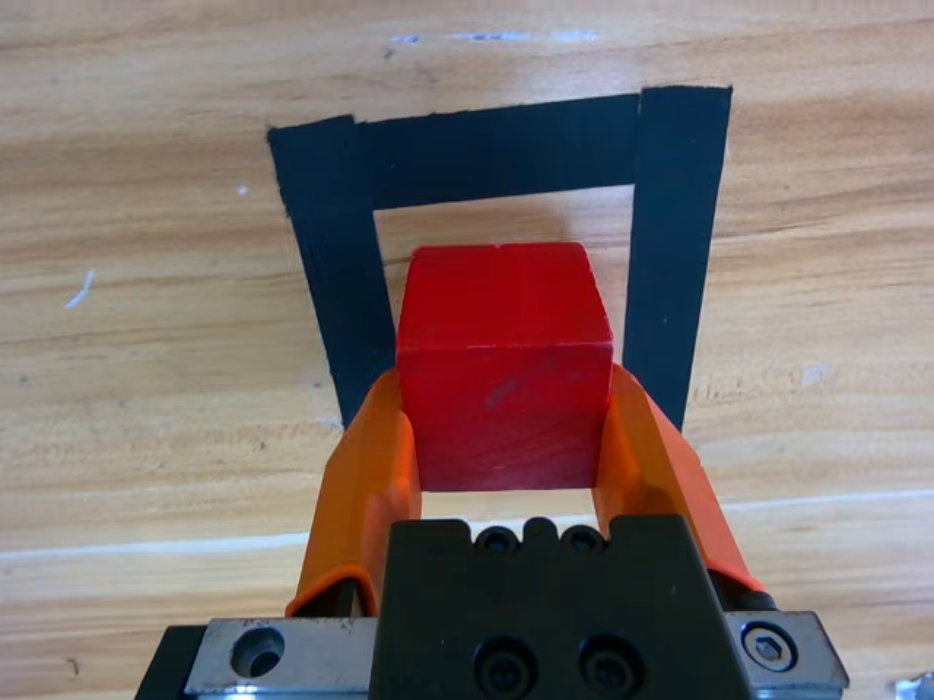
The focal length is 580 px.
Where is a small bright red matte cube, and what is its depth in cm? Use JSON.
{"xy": [504, 360], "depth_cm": 10.4}
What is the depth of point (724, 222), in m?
0.139
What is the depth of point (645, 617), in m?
0.064
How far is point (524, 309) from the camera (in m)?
0.111
